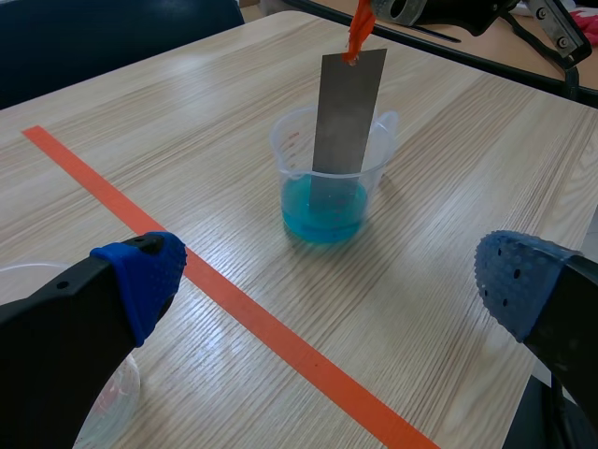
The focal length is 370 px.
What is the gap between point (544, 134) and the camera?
452 mm

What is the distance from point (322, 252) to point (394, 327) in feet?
0.28

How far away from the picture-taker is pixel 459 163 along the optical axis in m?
0.40

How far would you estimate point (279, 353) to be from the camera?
25.1cm

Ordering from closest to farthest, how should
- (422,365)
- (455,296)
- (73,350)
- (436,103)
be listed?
1. (73,350)
2. (422,365)
3. (455,296)
4. (436,103)

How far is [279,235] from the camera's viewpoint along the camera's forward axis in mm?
323

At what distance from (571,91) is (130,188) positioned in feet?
1.95

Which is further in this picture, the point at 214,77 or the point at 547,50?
the point at 547,50

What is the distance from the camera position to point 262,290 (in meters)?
0.28

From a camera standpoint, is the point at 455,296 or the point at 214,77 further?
the point at 214,77

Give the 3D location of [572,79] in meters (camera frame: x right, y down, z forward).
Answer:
(0.392, -0.221, 0.527)

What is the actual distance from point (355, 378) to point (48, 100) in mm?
490

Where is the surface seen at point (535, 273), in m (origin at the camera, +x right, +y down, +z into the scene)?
(0.058, 0.010, 0.091)

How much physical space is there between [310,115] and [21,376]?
27.7 centimetres

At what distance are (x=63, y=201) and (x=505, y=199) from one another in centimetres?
42.9

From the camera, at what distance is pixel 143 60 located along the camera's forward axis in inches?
22.11

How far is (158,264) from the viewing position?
0.313 ft

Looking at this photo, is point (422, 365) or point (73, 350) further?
point (422, 365)

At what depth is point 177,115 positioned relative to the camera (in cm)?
44.4

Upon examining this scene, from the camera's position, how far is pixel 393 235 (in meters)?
0.33

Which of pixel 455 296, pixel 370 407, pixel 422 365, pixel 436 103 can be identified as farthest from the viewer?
pixel 436 103

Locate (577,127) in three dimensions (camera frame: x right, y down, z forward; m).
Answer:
(0.355, -0.134, 0.467)

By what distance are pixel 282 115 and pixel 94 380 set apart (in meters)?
0.42
